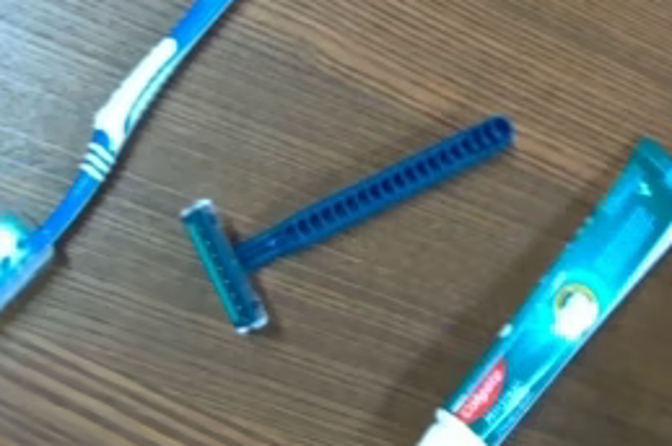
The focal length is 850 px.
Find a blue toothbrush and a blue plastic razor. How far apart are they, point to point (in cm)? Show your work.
Blue toothbrush: pixel (3, 252), depth ~ 26.0 cm
Blue plastic razor: pixel (481, 141), depth ~ 28.5 cm
Offset across the image ~ 15.5 cm
Depth offset = 28.5 - 26.0 = 2.5 cm
Distance = sqrt(offset across the image**2 + depth offset**2) = sqrt(15.5**2 + 2.5**2) = 15.7 cm
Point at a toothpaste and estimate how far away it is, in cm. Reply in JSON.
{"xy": [655, 206], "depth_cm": 29.4}
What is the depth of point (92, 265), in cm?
27.4
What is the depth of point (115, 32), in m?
0.280
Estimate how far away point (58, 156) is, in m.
0.274
